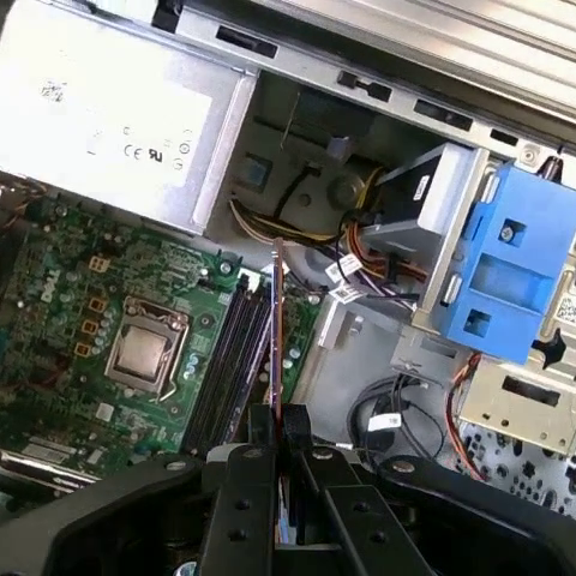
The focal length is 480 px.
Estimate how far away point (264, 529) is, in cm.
8.3
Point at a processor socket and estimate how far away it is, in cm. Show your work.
Position in the image: (153, 330)
Edge pixels: (134, 388), (159, 305)
Apparent span = sqrt((159 - 134)**2 + (388 - 305)**2) = 87 px
True span ~ 6.7 cm
Depth = focal length * true span / apparent span = 480 * 6.7 / 87 = 37.0 cm
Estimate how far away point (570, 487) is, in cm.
26.9
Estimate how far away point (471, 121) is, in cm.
20.9
